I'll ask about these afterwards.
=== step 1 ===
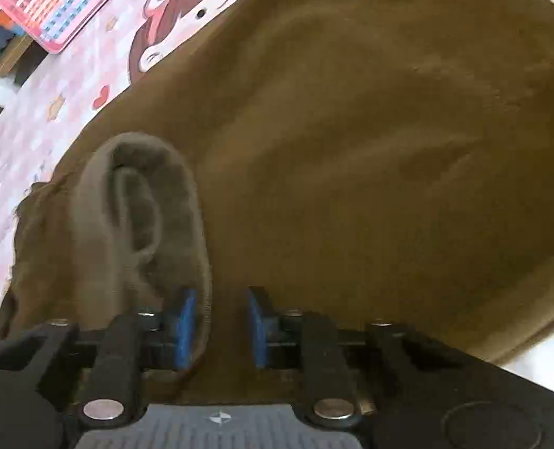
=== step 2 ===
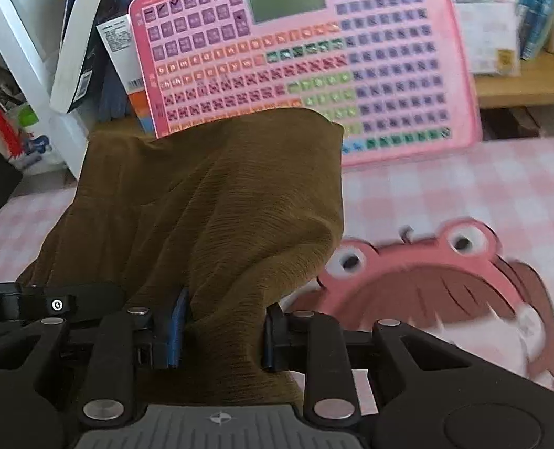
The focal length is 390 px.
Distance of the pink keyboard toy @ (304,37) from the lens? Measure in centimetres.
32.5
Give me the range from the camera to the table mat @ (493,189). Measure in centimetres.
29.8
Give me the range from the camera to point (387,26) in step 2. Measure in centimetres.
31.1
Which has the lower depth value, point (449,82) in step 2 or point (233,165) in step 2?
point (233,165) in step 2
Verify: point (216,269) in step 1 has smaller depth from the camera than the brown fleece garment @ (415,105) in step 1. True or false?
False.
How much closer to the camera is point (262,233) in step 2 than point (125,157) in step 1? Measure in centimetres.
4.1
